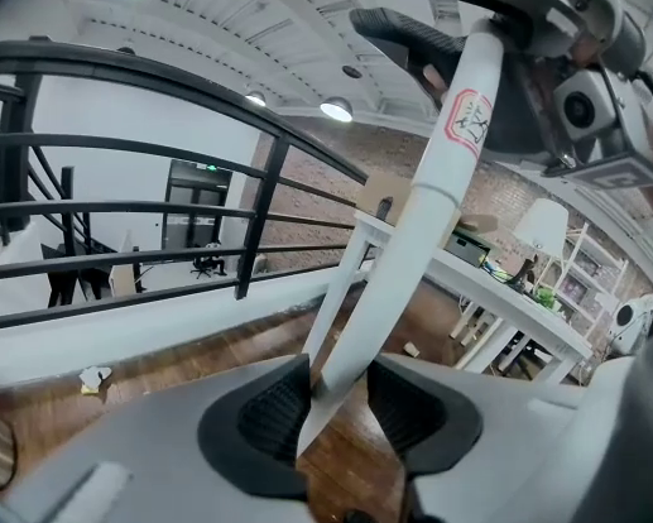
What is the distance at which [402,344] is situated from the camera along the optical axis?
1.305m

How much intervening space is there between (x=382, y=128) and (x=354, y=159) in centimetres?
87.0

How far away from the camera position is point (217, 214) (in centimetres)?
67.1

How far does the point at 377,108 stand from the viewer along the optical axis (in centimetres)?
317.4

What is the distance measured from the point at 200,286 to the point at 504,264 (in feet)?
12.361

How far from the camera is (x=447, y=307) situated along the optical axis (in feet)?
7.824

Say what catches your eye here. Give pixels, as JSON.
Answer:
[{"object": "handle", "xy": [428, 200]}]

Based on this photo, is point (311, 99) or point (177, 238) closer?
point (311, 99)

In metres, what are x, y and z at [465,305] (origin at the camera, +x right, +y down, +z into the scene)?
(2.308, 0.725, 2.693)

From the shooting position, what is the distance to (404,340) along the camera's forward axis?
1.358 meters

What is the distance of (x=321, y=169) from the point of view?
166.92 inches

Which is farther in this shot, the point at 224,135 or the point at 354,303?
the point at 224,135

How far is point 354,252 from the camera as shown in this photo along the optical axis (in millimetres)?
612

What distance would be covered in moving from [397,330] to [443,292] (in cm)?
210.7

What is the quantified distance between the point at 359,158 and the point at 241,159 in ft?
13.136

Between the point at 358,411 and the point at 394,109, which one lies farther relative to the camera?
the point at 394,109

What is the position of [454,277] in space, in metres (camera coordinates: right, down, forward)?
(0.333, 0.041, 0.439)

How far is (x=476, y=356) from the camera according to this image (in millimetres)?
793
